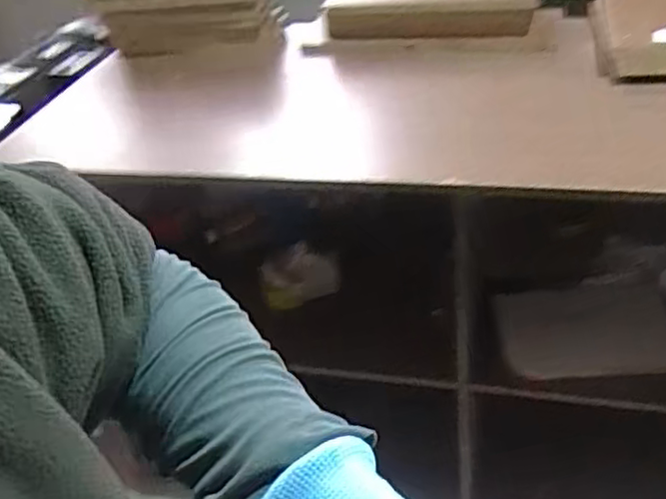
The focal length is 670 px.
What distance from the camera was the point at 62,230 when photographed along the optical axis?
27.0 centimetres

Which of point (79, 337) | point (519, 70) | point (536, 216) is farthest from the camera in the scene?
point (536, 216)

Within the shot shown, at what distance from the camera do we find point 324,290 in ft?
4.60

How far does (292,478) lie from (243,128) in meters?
1.31

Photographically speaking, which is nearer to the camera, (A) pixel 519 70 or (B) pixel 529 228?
(A) pixel 519 70

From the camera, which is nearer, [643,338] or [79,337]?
[79,337]

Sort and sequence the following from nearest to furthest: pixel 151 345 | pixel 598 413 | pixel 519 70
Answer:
pixel 151 345 → pixel 519 70 → pixel 598 413

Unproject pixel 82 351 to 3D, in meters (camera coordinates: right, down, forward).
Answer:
(-0.092, 0.038, 0.252)

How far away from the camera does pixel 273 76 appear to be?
1.40m

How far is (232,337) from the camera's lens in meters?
0.33

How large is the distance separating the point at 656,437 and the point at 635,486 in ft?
0.46

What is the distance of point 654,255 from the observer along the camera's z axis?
134.4cm

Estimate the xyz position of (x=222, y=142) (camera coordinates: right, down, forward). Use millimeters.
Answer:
(-247, -240, 1515)

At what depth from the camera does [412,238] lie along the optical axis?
4.887 feet

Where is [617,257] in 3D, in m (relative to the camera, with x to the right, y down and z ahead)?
(0.592, 0.018, 1.373)

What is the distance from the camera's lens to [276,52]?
140.9cm

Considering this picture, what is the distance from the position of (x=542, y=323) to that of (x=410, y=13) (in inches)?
27.20

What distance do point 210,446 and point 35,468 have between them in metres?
0.09

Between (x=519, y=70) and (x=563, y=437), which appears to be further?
(x=563, y=437)

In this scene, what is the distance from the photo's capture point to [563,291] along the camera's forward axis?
136.4 cm

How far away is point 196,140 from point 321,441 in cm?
133.0

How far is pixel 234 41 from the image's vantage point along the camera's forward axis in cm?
145.6

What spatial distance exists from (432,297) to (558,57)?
549mm
